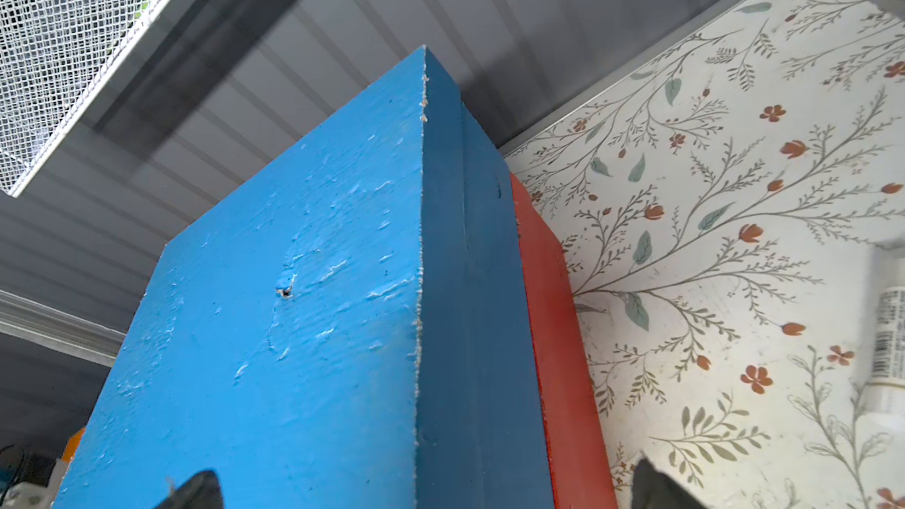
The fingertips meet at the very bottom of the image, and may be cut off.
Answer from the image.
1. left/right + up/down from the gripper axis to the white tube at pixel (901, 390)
Right: 249 mm, down: 72 mm
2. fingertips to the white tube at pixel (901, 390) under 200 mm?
No
